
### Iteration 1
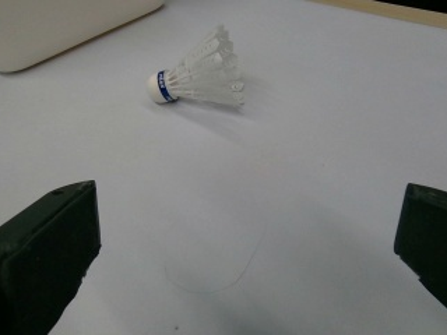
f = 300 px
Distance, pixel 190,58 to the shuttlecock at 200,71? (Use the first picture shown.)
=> Around 1.7 cm, point to point.
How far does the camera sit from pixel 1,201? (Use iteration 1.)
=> Roughly 20.3 cm.

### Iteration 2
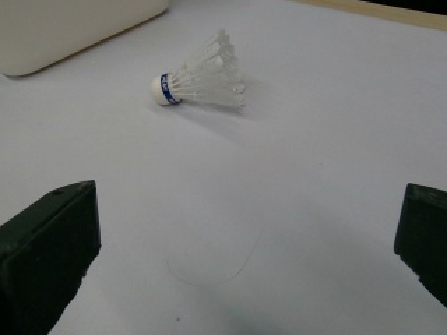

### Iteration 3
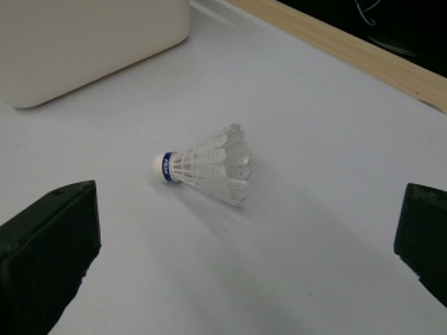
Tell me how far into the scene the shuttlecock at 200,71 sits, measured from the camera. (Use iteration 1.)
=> 22.5 cm.
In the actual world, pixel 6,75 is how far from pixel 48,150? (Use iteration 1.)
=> The distance is about 15.8 cm.

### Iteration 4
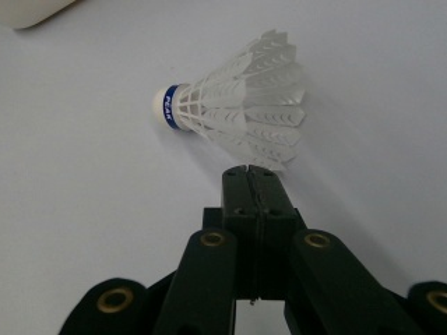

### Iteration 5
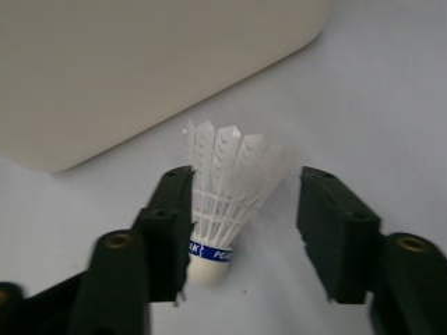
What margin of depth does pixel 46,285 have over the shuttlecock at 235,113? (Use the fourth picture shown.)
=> My estimate is 3.7 cm.
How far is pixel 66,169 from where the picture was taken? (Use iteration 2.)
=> Pixel 66,169 sits about 22.6 cm away.
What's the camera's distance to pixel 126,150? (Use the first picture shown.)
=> I'd estimate 22.6 cm.
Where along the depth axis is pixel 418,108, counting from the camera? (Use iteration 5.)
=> 18.8 cm or so.
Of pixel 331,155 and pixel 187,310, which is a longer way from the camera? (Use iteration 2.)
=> Pixel 331,155 is further.
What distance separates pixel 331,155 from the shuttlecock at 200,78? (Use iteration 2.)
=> Around 11.3 cm.
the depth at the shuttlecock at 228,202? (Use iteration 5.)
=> Depth: 15.4 cm.
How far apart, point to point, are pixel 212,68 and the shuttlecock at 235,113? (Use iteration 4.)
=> ~8.8 cm
